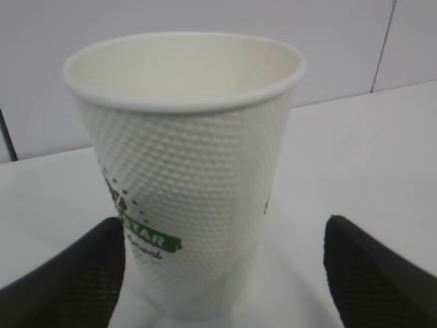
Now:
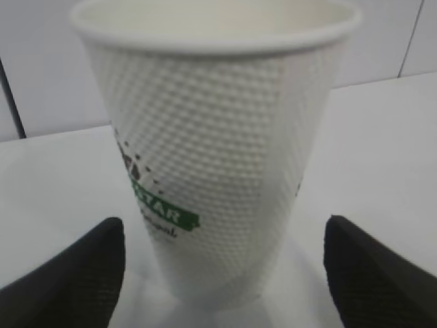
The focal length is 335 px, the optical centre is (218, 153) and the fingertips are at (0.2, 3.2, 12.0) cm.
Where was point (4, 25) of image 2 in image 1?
out of view
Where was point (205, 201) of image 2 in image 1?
[186, 225]
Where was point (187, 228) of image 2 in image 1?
[171, 250]
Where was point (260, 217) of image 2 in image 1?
[235, 236]
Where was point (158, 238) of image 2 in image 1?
[144, 261]
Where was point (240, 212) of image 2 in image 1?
[216, 233]
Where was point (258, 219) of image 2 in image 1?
[233, 238]
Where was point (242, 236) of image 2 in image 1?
[220, 253]
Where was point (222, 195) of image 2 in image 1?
[199, 220]
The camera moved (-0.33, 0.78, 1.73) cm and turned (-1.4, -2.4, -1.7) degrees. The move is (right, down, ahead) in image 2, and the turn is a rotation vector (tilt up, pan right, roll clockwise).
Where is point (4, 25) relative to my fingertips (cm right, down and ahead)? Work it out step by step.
Same point in image 1: out of view, so can't triangulate
Estimated depth ~ 22.7 cm
Right of the camera = (x - centre x) * depth / focal length = (4 - 218) * 22.7 / 335 = -14.5 cm
Down from the camera = (y - centre y) * depth / focal length = (25 - 153) * 22.7 / 335 = -8.7 cm
Offset = (right, down, depth) - fingertips = (-14.5, -8.7, 22.7) - (0.2, 3.2, 12.0) = (-14.7, -11.9, 10.7) cm
Is that point where the fingertips would close? no
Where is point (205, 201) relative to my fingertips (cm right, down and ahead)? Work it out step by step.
Same point in image 1: (186, 225)
Lens distortion: small
Corrected for the turn = (186, 225) rotated by (1.4, 2.4, 1.7) degrees = (198, 215)
Shift in y = 215 - 201 = 14 px
Pixels from centre = 215 - 153 = 62 px
Depth = (focal length * move down - pixels from centre * move ahead) / shift = (335 * 0.78 - 62 * 1.73) / 14 = (261.3 - 107.26) / 14 = 154.04 / 14 = 11.0 cm
Right of the camera = (x - centre x) * depth / focal length = (205 - 218) * 11.0 / 335 = -0.4 cm
Down from the camera = (y - centre y) * depth / focal length = (201 - 153) * 11.0 / 335 = 1.6 cm
Offset = (right, down, depth) - fingertips = (-0.4, 1.6, 11.0) - (0.2, 3.2, 12.0) = (-0.6, -1.6, -1.0) cm
Is that point where the fingertips would close? no
